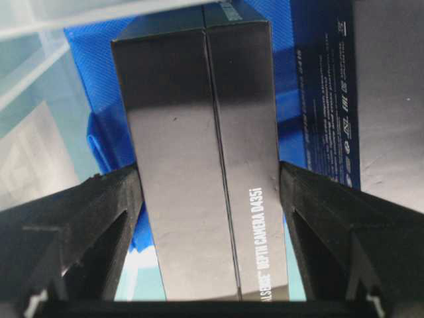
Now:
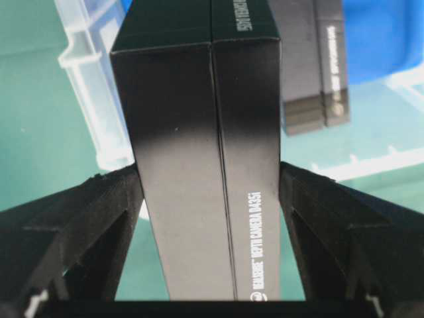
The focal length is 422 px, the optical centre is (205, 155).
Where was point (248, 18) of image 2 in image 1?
moved
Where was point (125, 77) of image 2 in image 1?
moved
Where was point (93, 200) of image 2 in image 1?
on the gripper
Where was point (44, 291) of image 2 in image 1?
on the gripper
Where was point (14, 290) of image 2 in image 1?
on the gripper
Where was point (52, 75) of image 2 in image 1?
out of view
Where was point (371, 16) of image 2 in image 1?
out of view
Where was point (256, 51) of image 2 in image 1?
moved
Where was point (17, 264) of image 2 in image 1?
on the gripper
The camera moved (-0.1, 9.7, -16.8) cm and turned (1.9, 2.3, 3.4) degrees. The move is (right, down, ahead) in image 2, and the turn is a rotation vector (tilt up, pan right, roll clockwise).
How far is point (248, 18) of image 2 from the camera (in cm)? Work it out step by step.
Same point in image 1: it moved, so can't triangulate
Depth ≈ 13.3 cm
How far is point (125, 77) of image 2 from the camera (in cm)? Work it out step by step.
Same point in image 1: it moved, so can't triangulate
Depth ≈ 12.7 cm
